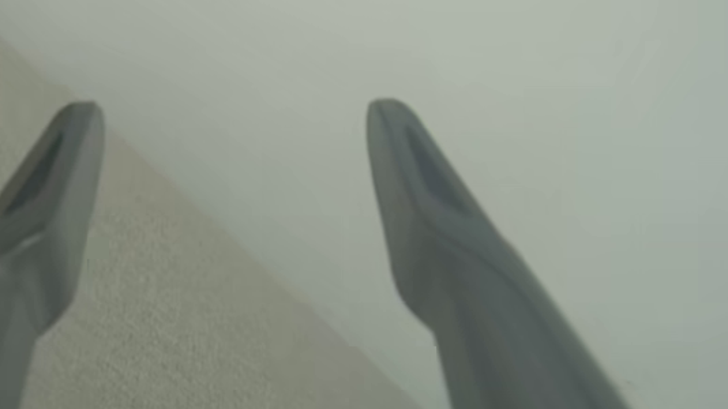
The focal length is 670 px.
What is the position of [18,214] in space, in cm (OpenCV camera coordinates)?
(-4.4, 0.2, 8.2)

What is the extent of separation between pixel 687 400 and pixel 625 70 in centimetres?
49.3

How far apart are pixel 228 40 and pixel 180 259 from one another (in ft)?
0.88

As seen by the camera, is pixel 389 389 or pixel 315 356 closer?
pixel 315 356

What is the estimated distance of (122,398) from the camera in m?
0.31

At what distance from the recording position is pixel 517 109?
2.286 ft

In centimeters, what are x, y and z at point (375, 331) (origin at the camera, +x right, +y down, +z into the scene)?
(0.9, 14.8, 84.2)

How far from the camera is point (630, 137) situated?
733mm

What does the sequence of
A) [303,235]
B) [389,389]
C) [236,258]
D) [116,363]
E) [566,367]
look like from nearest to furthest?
[566,367] → [116,363] → [236,258] → [389,389] → [303,235]

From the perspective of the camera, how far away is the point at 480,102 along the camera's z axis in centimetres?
68.7

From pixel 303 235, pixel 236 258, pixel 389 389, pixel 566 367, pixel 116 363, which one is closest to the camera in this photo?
pixel 566 367

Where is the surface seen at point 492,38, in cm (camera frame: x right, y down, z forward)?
(12.3, -15.9, 65.0)

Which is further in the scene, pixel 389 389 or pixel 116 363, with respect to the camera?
pixel 389 389

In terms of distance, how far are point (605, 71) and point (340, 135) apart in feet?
0.88

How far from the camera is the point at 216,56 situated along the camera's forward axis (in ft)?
2.04

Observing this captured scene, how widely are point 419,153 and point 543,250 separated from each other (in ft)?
2.40

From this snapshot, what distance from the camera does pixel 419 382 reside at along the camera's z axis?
88.7 cm

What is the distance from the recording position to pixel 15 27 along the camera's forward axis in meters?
0.57

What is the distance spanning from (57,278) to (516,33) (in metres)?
0.62

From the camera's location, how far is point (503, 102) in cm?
69.1

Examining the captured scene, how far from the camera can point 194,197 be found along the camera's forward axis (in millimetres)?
705

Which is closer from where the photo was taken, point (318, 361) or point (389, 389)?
point (318, 361)

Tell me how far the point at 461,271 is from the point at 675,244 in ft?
2.67
